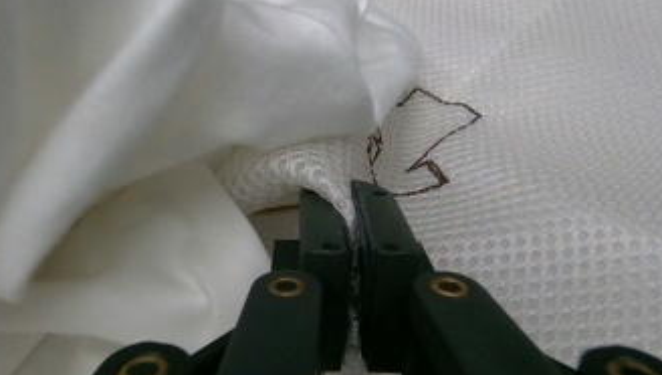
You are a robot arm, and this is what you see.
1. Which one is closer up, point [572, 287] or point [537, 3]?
point [572, 287]
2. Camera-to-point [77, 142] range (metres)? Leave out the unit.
0.088
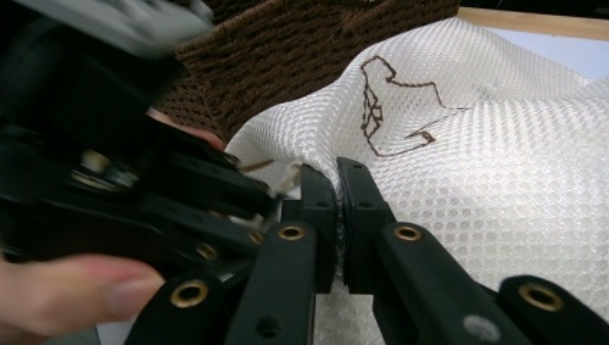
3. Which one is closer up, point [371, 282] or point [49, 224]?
point [49, 224]
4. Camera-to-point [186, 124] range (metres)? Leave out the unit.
0.347
